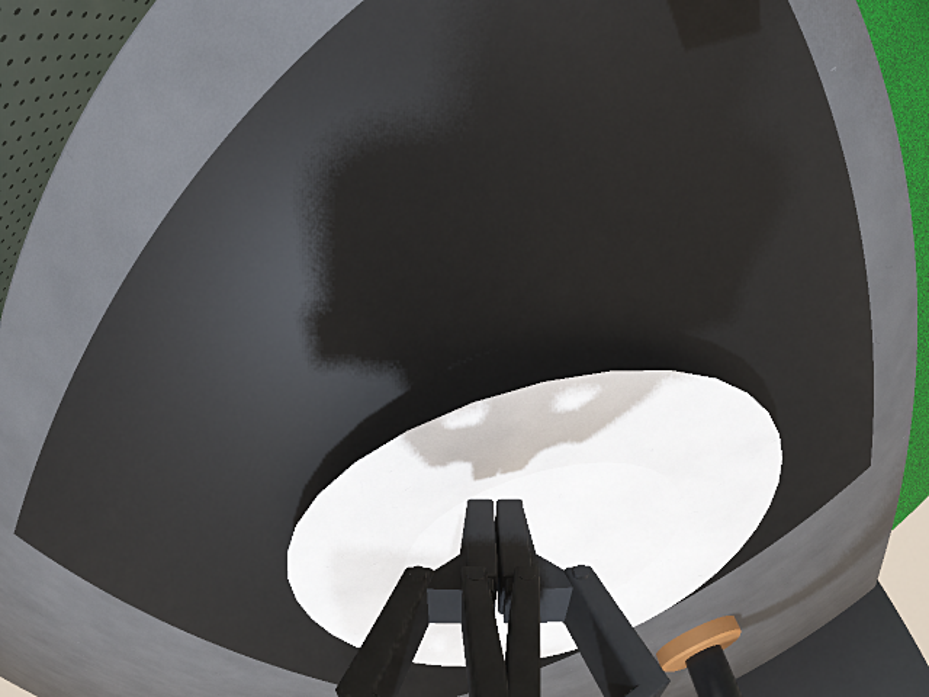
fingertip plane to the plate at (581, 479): 0.03 m.
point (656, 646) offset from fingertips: Right 0.17 m; down 0.29 m; forward 0.12 m.
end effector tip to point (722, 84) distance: 0.16 m.
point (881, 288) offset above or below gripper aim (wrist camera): Up 0.08 m.
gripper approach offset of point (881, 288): 0.04 m.
